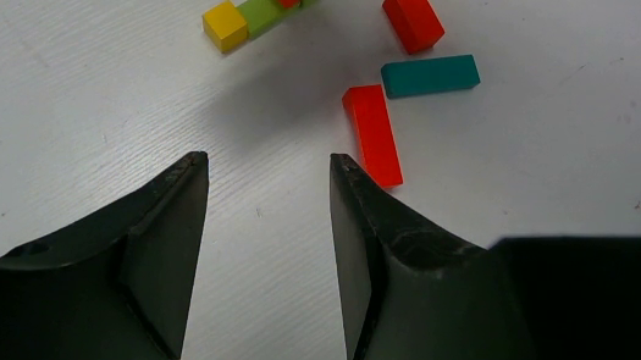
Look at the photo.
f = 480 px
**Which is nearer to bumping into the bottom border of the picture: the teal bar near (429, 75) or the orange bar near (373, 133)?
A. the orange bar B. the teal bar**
A

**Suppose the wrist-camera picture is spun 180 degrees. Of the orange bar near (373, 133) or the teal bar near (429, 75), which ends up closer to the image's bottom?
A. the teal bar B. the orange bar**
A

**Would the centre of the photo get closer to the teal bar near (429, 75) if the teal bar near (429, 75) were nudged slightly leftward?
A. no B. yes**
B

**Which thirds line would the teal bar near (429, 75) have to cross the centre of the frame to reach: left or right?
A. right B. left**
B

